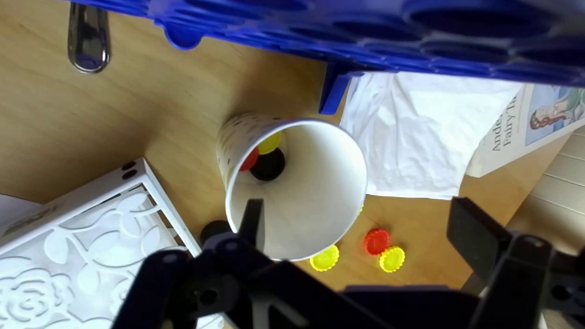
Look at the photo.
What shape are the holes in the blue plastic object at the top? The holes are round.
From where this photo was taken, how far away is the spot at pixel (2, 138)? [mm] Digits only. 231
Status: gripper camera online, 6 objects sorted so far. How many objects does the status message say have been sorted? 6 objects
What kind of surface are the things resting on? A light wooden surface
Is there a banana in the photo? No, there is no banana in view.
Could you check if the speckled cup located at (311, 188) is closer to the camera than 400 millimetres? Yes
